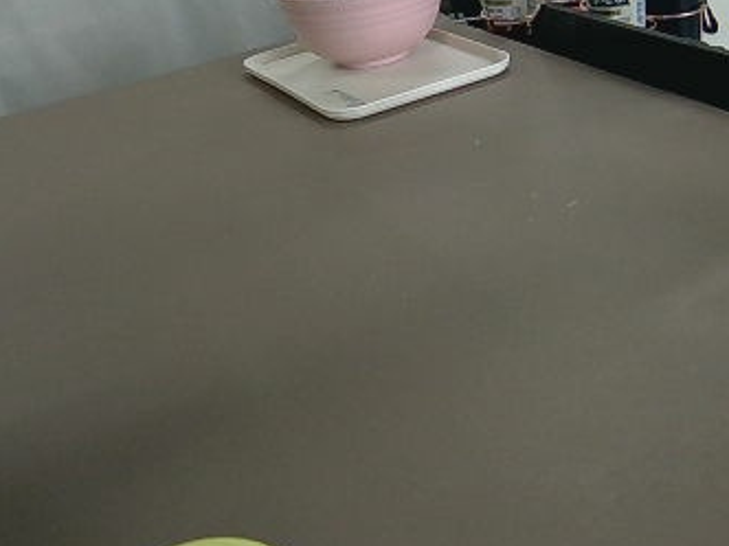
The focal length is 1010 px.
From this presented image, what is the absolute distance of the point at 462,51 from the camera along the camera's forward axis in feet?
3.756

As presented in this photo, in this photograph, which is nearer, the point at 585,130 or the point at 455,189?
the point at 455,189

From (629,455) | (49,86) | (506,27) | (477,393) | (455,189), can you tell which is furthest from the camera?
(49,86)

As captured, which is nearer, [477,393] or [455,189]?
[477,393]

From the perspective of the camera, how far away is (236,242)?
799mm

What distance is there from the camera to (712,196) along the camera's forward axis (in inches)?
28.43

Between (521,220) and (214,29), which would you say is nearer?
(521,220)

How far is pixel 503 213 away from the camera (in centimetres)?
75.8

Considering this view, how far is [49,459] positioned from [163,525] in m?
0.104

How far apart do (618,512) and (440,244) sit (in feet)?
0.999

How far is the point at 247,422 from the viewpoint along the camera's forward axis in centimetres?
58.2

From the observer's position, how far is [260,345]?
65.3 centimetres

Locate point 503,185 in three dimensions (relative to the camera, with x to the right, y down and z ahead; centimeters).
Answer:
(11.2, -7.0, 80.7)

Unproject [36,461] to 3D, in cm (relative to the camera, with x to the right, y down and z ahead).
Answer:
(-18.2, 10.4, 58.6)

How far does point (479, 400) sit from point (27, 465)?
0.253 metres

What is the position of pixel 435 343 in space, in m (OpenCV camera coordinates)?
(0.043, 0.042, 0.618)

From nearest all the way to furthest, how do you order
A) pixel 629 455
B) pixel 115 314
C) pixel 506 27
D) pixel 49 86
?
pixel 629 455, pixel 115 314, pixel 506 27, pixel 49 86

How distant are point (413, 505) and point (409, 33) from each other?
74.1cm

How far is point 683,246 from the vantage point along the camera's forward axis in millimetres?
665

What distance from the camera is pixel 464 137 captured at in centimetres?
91.8

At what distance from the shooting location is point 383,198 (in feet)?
2.701

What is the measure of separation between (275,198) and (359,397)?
12.60 inches

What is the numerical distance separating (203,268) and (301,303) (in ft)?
0.367
